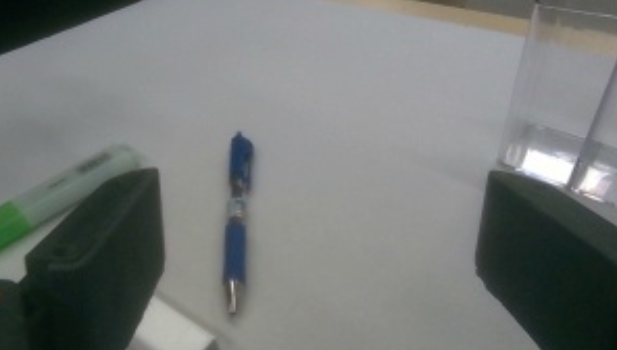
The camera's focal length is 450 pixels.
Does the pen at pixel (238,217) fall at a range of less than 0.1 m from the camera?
no
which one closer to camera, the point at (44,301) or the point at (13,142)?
point at (44,301)
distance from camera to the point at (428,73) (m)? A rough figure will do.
0.39
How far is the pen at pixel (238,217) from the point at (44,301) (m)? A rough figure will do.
0.19
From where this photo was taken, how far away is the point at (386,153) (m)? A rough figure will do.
0.31
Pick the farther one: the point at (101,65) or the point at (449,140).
point at (101,65)
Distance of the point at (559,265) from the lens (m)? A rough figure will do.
0.08
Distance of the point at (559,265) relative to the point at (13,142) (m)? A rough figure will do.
0.38
